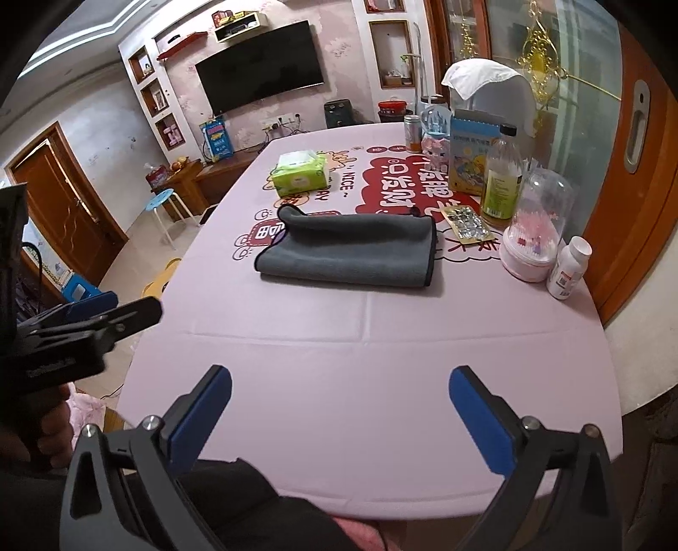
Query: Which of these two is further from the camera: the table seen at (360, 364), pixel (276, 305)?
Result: pixel (276, 305)
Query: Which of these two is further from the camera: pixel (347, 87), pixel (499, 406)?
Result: pixel (347, 87)
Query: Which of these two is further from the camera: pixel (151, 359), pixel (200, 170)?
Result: pixel (200, 170)
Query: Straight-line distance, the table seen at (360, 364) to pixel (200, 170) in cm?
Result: 270.3 cm
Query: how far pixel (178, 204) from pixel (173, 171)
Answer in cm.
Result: 37.5 cm
